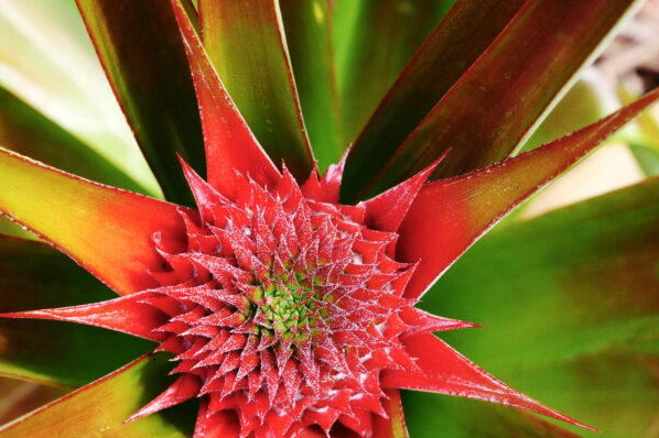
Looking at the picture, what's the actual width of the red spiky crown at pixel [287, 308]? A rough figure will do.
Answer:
approx. 0.06 metres
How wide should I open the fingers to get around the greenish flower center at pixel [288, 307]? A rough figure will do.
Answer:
approx. 0.02 metres
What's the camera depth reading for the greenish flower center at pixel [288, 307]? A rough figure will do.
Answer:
approx. 0.23 metres
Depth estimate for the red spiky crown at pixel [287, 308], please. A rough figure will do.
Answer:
approx. 0.23 metres
